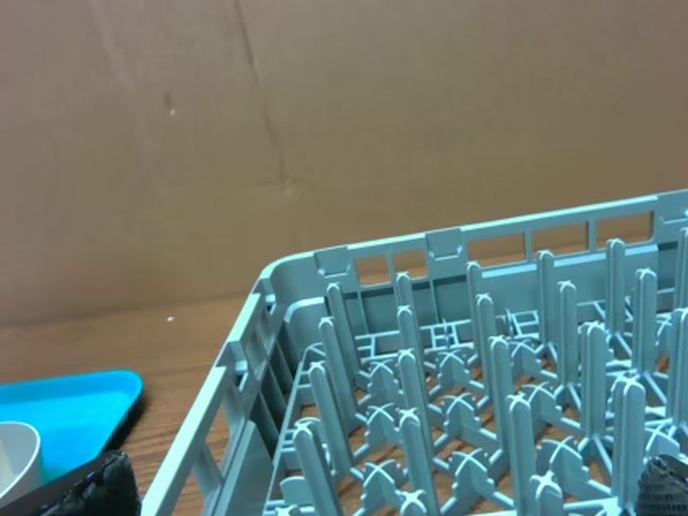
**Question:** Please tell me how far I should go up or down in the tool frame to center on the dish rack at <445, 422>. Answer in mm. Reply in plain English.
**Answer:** For the arm to point straight at the dish rack at <445, 422>, its up/down shift in the gripper's frame is 162 millimeters down.

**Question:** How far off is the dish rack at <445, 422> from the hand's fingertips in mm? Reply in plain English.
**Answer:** The fingertips are 275 millimeters from the dish rack at <445, 422>.

